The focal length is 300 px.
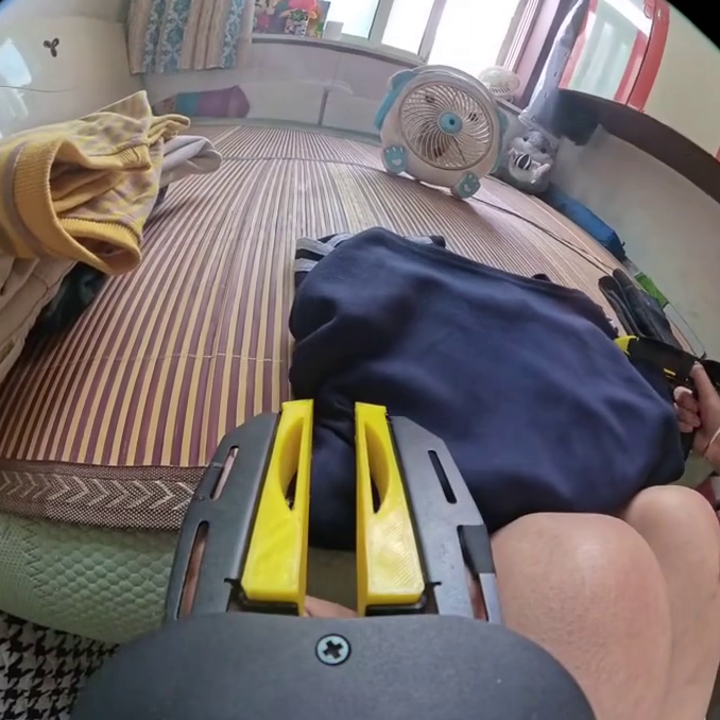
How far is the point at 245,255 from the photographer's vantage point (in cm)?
28.2

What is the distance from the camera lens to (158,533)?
0.120 meters

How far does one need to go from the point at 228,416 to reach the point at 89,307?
190 mm

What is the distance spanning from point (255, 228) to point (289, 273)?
10.0cm

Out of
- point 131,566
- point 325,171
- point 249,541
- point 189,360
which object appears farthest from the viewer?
point 325,171

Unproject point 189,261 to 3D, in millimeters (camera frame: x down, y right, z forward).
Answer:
(-104, -164, 262)

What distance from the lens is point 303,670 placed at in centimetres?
3.2

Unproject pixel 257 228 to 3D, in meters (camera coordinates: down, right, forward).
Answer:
(-0.156, -0.114, 0.323)

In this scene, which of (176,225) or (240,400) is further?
(176,225)

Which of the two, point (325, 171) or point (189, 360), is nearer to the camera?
point (189, 360)

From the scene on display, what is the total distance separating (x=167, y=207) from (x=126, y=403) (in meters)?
0.338

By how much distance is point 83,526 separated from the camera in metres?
0.105

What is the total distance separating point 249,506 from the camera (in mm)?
71

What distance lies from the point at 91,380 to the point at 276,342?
5.58 inches

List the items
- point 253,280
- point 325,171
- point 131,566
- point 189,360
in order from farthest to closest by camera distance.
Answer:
point 325,171
point 253,280
point 189,360
point 131,566

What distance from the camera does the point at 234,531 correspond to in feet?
0.206

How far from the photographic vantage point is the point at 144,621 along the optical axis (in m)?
0.102

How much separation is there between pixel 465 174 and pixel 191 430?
821 millimetres

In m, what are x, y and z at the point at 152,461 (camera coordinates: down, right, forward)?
(0.054, -0.120, 0.139)

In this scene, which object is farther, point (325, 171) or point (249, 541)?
point (325, 171)

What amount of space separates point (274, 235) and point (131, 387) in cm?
22.7

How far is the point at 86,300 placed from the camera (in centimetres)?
20.0

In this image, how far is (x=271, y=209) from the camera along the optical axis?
368 millimetres
